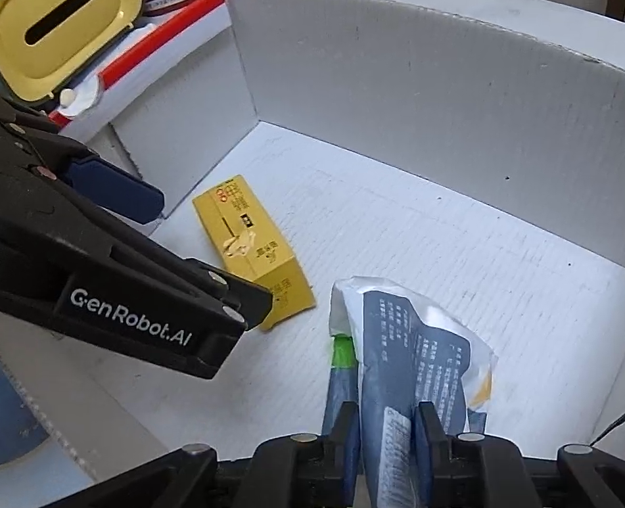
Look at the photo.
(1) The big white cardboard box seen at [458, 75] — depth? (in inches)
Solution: Roughly 8.2 inches.
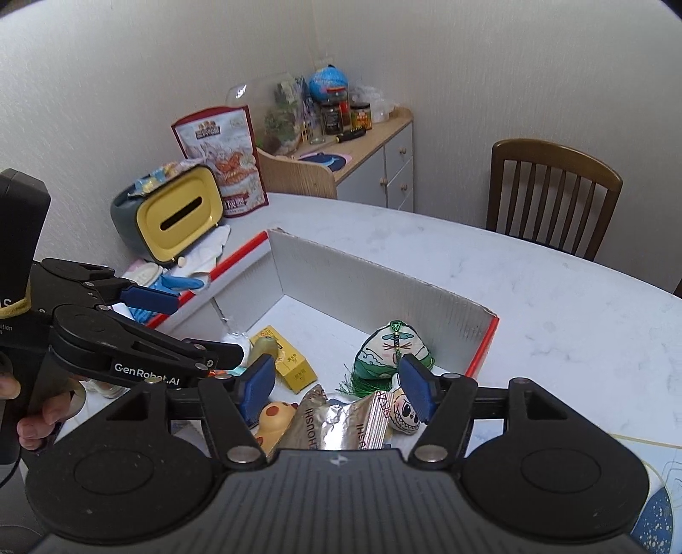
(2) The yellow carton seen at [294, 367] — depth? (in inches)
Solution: Roughly 12.4 inches.
